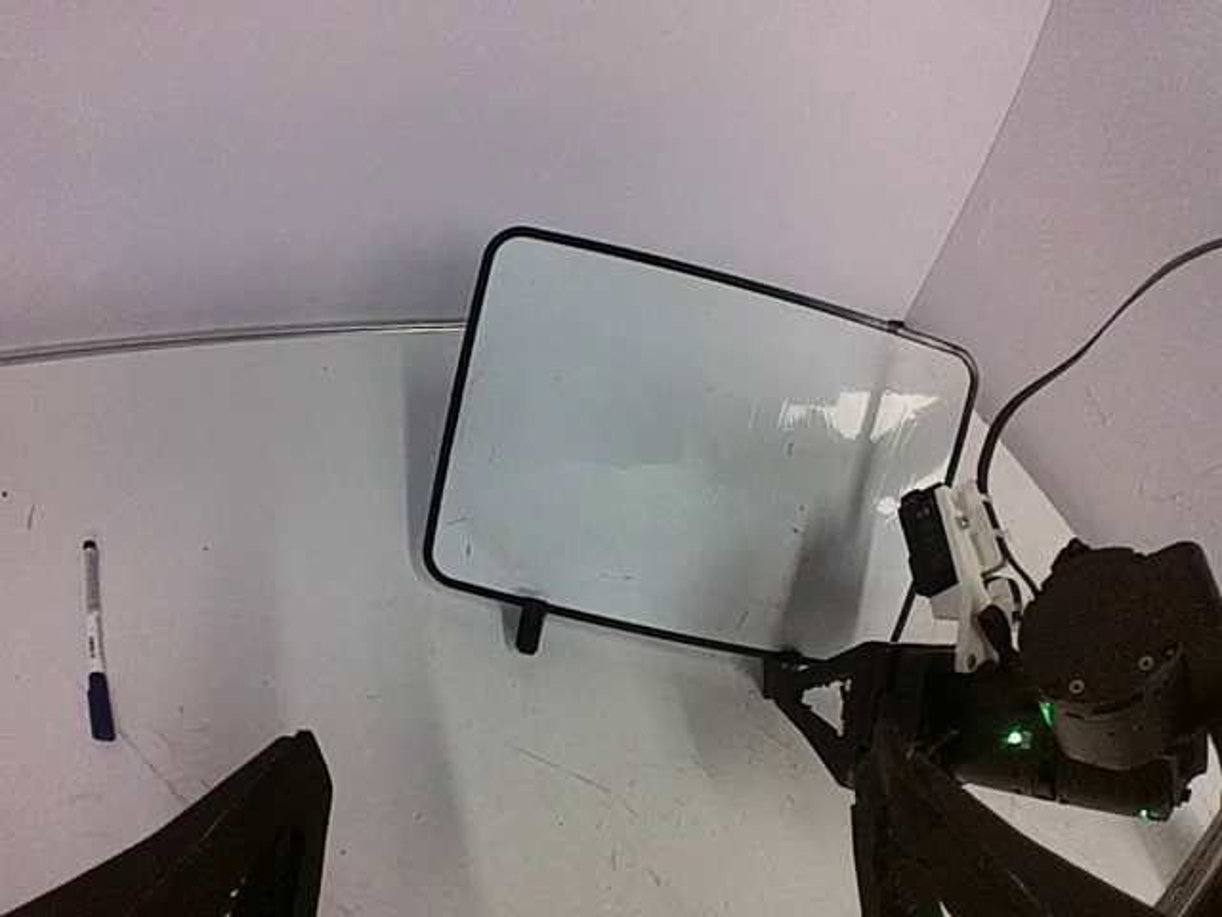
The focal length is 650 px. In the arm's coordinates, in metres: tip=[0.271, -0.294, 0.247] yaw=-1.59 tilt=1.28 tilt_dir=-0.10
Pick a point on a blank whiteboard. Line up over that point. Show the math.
Blank whiteboard: pixel (684, 449)
Going straight down, the gripper lands at: (467, 916)
Error right in the picture ≈ 0.083 m
Error up in the picture ≈ 0.227 m
Picture right, in the arm's axes = (cos(yaw), sin(yaw)) = (cos(-1.59), sin(-1.59)) = (-0.019, -1.000)
Picture up, in the arm's axes = (-sin(yaw), cos(yaw)) = (1.000, -0.019)
Move = error right · picture right + error up · picture up = 0.083 · (-0.019, -1.000) + 0.227 · (1.000, -0.019) = (0.225, -0.087) m
Target = tip + move = (0.271, -0.294) + (0.225, -0.087) = (0.496, -0.381) m
Length of the move = √(0.225² + (-0.087)²) = 0.241 m
Lined up to begin with (within 0.02 m)? 0.241 ≥ 0.02, so no
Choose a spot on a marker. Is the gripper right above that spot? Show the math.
Marker: pixel (100, 692)
Going straight down, the gripper lands at: (467, 916)
Error right in the picture ≈ -0.226 m
Error up in the picture ≈ 0.077 m
Picture right, in the arm's axes = (cos(yaw), sin(yaw)) = (cos(-1.59), sin(-1.59)) = (-0.019, -1.000)
Picture up, in the arm's axes = (-sin(yaw), cos(yaw)) = (1.000, -0.019)
Move = error right · picture right + error up · picture up = -0.226 · (-0.019, -1.000) + 0.077 · (1.000, -0.019) = (0.081, 0.225) m
Target = tip + move = (0.271, -0.294) + (0.081, 0.225) = (0.352, -0.069) m
Length of the move = √(0.081² + 0.225²) = 0.239 m
Lined up (within 0.02 m)? 0.239 ≥ 0.02, so no
